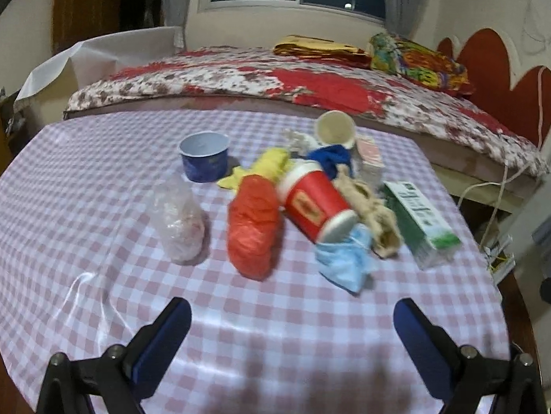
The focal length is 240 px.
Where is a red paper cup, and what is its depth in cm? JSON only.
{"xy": [309, 197], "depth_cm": 24.8}
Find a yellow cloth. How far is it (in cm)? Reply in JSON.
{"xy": [273, 163], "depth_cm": 29.0}
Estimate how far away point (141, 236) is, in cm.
25.4
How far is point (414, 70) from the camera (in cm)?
102.8
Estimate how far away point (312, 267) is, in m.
0.25
